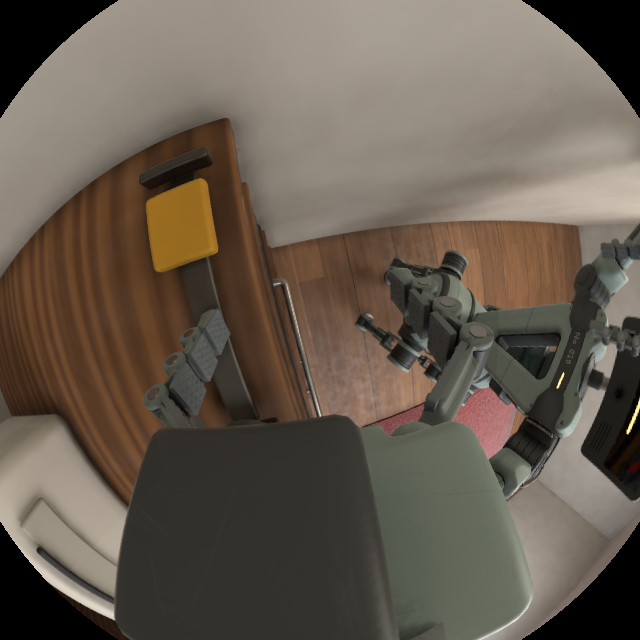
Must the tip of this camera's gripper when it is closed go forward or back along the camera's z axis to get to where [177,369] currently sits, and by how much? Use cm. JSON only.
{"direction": "back", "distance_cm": 5.2}

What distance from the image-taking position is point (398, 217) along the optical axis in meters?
0.888

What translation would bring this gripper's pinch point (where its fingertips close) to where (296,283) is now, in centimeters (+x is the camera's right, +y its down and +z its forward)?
(-10.6, -17.0, 96.8)

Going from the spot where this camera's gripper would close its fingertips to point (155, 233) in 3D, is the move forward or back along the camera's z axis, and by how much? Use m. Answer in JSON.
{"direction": "back", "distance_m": 0.027}

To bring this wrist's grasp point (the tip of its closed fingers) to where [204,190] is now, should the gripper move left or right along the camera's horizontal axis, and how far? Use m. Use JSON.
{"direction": "left", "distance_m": 0.068}

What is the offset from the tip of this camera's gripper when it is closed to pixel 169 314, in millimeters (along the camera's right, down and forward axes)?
(-117, 7, 16)

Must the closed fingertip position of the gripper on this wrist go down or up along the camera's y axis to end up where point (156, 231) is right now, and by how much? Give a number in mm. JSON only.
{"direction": "up", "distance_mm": 50}

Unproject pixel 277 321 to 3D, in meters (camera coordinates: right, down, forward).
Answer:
(-0.051, 0.002, 0.272)

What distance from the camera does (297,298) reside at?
113.1 centimetres

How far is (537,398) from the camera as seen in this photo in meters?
0.297

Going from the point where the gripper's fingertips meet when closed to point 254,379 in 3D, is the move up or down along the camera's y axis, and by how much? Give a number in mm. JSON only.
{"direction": "down", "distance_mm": 63}

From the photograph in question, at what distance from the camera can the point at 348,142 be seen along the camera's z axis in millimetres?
240

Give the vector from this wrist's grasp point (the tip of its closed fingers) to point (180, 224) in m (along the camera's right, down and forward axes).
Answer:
(-0.084, -0.053, -0.024)

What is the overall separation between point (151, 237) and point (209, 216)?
46mm

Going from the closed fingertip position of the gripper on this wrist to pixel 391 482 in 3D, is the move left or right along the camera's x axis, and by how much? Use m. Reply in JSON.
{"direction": "right", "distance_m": 0.023}

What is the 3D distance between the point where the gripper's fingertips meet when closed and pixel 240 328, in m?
0.063

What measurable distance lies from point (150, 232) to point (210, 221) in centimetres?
4.7

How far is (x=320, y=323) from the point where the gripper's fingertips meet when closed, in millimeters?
1024

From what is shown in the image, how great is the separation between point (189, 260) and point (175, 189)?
0.179 ft

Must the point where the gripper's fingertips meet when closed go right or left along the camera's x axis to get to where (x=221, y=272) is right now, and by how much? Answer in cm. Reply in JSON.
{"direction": "left", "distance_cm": 6.8}
